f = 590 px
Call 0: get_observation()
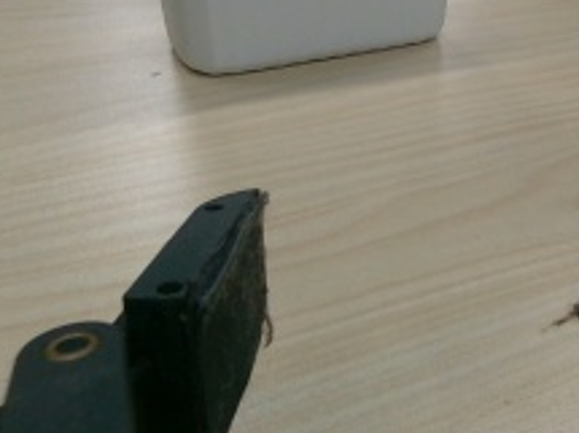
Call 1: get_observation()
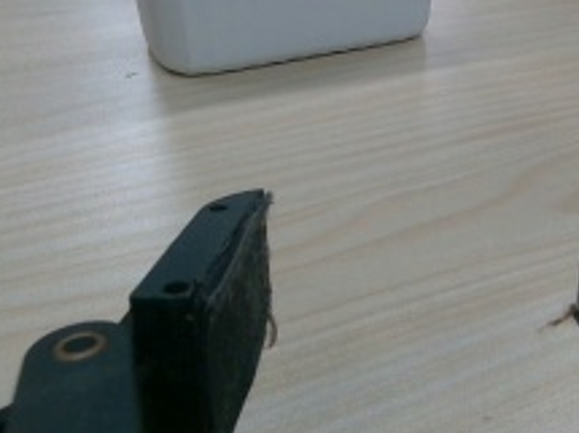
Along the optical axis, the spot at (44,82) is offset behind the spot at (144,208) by 2.8 inches.
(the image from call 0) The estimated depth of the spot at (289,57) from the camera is 11.1 inches.
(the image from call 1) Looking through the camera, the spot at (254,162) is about 8.6 inches away.
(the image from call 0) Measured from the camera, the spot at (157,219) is 7.9 inches away.
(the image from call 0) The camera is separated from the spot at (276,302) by 6.7 inches.
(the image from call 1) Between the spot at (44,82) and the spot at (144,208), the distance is 4.3 inches.
